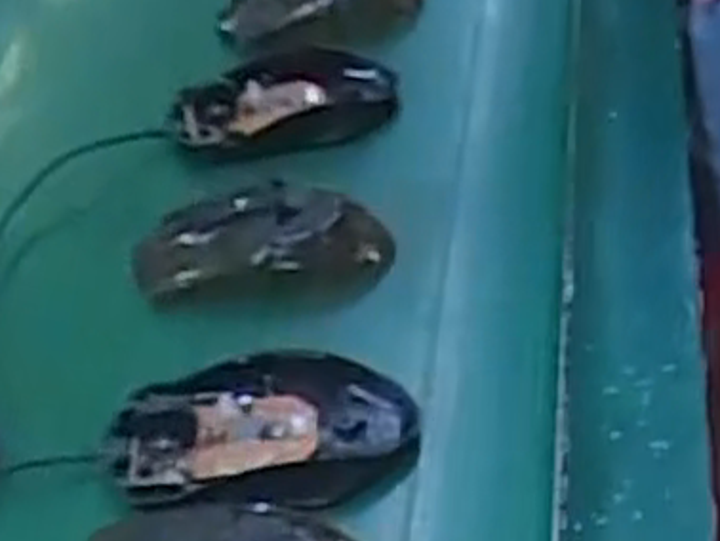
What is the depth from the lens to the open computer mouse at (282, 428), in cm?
52.0
